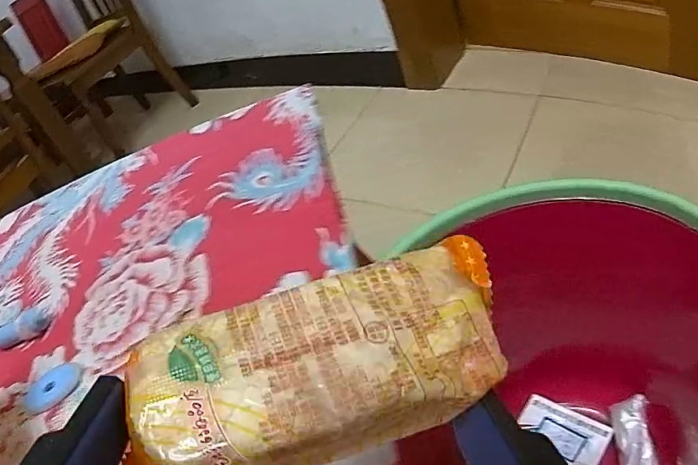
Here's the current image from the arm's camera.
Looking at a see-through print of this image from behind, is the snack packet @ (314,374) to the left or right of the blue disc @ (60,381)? left
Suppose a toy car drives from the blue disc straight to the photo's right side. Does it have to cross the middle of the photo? yes
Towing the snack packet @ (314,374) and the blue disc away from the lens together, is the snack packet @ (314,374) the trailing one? yes
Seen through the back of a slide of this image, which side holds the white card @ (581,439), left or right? left
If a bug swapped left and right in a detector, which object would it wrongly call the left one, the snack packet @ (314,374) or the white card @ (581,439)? the white card
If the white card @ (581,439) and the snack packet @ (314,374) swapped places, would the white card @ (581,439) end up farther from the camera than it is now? no
